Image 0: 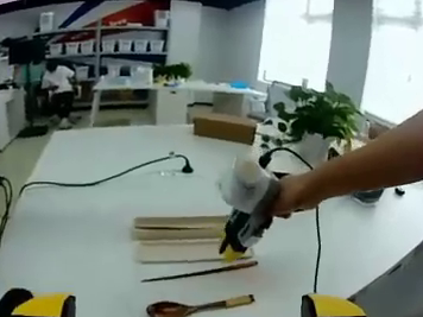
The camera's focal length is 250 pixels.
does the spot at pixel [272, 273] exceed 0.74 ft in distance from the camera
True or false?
True.

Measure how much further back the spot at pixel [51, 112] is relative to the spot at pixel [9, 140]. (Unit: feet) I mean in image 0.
About 2.9 ft.

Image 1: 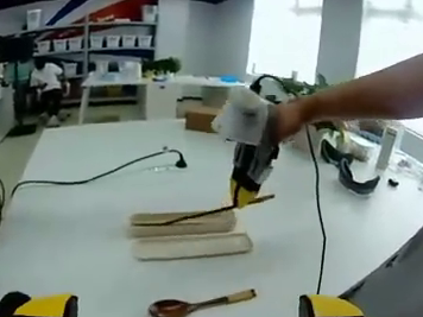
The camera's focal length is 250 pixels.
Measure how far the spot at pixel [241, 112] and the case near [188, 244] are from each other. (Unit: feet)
About 1.0 ft.

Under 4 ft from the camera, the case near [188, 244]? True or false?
True.

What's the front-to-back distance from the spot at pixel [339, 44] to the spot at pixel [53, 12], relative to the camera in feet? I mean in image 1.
About 4.8 ft.

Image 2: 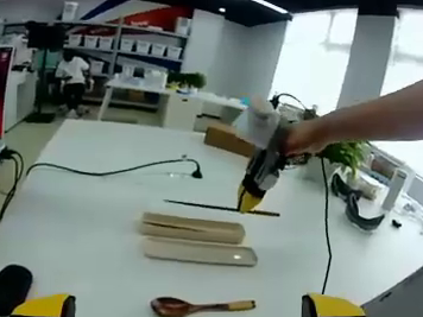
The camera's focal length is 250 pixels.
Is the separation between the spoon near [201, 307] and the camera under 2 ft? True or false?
True.

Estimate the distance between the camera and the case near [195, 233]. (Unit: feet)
About 1.7 ft.

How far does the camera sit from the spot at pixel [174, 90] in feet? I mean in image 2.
About 10.7 ft.

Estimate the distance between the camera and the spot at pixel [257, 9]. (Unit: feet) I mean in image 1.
About 14.8 ft.

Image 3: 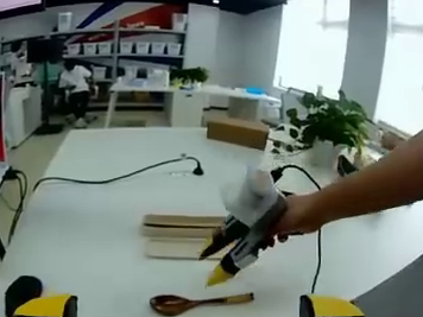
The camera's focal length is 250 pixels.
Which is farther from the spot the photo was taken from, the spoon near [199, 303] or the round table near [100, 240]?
The round table.

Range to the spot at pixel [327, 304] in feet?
About 0.3 ft.

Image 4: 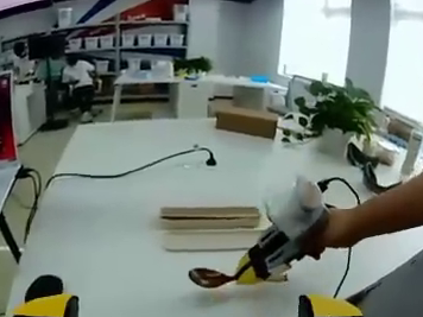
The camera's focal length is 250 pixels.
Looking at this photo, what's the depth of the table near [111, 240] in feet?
About 1.6 ft.

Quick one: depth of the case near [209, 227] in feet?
About 1.8 ft.

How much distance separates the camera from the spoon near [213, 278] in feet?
About 1.2 ft.

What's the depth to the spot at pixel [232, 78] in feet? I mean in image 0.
About 19.3 ft.

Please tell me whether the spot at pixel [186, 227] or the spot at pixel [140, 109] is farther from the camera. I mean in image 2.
The spot at pixel [140, 109].

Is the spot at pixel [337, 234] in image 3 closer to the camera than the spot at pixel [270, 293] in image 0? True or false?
False.

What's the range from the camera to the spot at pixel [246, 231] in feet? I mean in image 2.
About 2.0 ft.

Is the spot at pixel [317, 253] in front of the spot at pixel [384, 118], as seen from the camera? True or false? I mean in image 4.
True.

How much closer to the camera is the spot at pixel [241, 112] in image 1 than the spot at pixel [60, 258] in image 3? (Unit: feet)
0.3 ft.

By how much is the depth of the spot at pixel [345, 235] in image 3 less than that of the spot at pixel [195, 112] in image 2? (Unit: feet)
8.7 ft.

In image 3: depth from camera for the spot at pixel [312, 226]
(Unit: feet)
About 1.1 ft.

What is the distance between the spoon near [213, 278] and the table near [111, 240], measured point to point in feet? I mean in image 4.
About 0.8 ft.

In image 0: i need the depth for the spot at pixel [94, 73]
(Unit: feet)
About 16.6 ft.

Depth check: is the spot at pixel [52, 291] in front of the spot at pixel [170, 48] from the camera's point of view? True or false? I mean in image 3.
True.

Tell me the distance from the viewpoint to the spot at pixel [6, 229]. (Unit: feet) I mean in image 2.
About 1.2 ft.

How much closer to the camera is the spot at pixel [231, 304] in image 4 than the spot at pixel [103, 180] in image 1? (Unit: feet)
1.0 ft.

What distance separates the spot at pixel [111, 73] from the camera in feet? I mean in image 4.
About 17.0 ft.

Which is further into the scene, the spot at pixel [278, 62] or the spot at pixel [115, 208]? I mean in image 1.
The spot at pixel [278, 62].

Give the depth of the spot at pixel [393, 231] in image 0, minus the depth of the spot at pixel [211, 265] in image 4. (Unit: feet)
0.6 ft.

